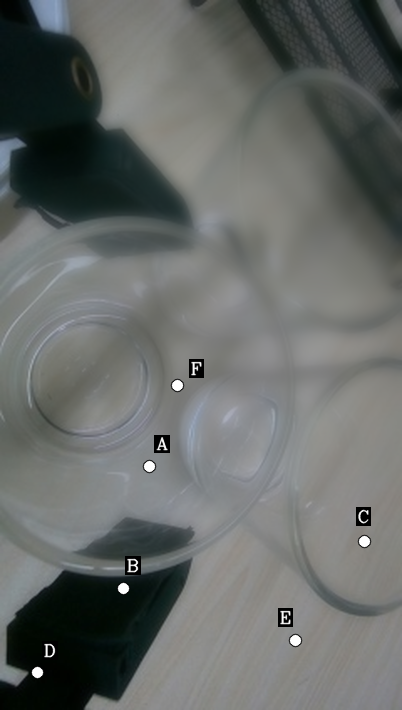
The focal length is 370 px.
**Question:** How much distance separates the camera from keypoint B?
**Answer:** 71 mm.

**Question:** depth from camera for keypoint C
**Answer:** 220 mm.

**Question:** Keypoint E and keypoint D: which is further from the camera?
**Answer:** Keypoint E.

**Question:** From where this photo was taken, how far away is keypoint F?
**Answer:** 169 mm.

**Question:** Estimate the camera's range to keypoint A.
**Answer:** 160 mm.

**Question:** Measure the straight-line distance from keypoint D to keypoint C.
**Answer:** 212 mm.

